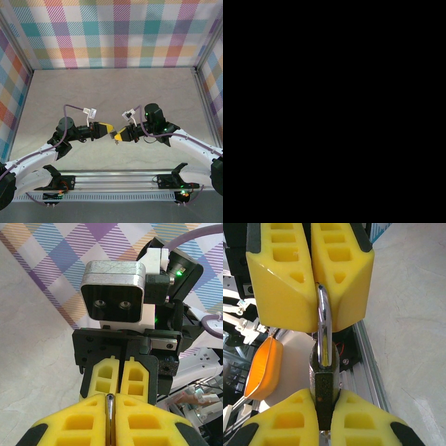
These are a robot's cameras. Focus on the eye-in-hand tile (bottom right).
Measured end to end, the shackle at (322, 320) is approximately 30 millimetres.
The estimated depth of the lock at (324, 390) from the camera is 75 millimetres.
